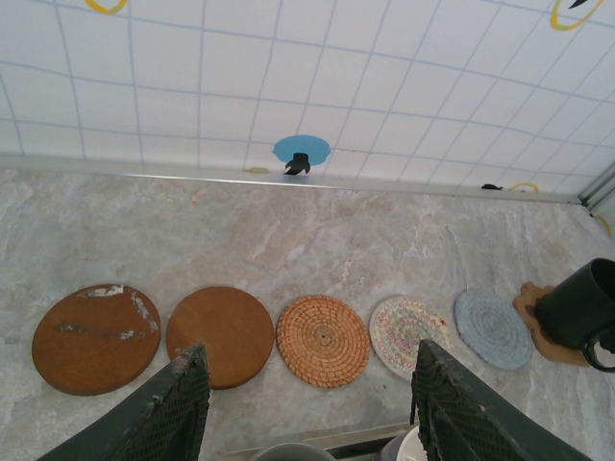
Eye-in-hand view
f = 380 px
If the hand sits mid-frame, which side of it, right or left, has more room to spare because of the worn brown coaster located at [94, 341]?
right
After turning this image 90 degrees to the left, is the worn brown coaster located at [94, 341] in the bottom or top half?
bottom
